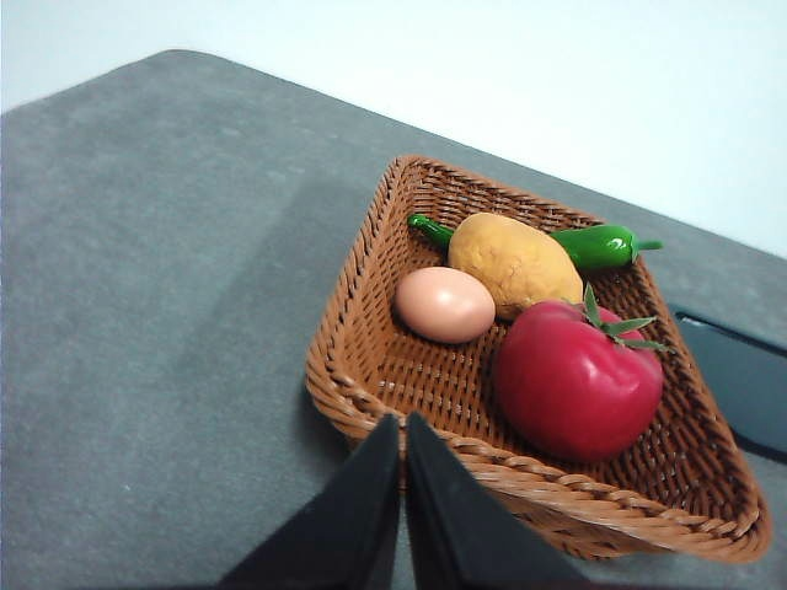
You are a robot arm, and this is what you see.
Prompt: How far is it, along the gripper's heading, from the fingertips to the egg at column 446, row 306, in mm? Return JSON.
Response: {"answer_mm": 182}

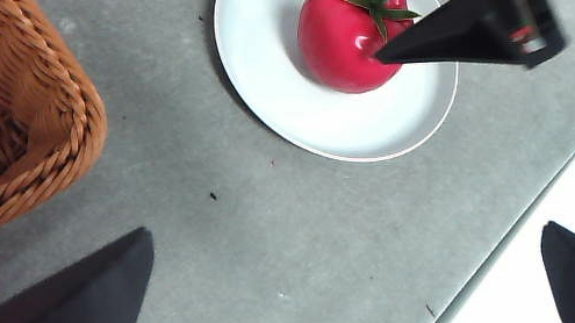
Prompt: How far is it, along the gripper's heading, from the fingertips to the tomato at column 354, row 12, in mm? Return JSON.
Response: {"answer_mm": 232}

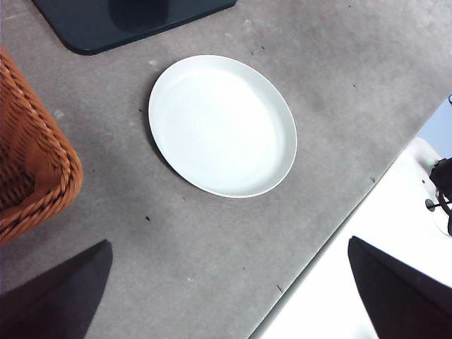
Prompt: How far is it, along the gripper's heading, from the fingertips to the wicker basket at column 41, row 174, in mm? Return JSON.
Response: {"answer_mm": 144}

